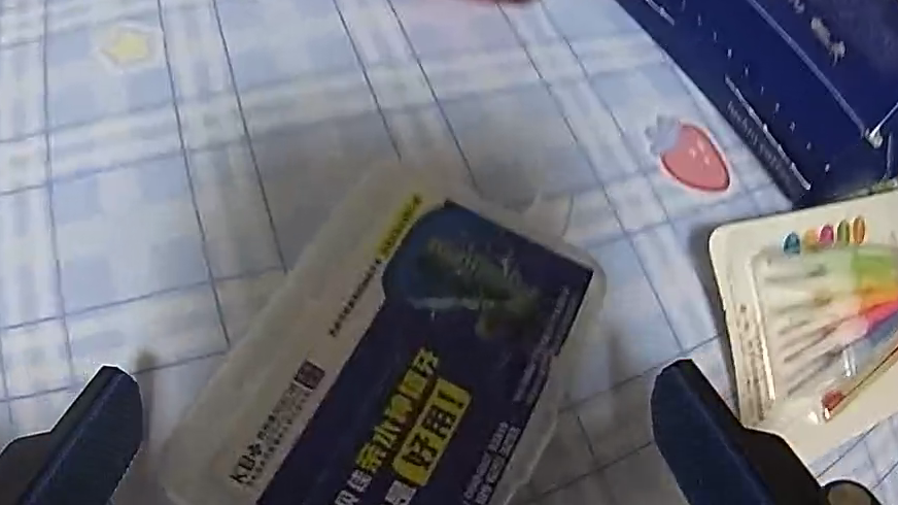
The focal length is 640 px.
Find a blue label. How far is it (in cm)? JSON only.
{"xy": [399, 462], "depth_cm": 9.2}
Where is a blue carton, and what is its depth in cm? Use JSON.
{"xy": [822, 66], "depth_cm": 14.6}
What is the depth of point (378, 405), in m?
0.097
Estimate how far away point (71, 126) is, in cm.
14.7
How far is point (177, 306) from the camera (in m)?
0.129
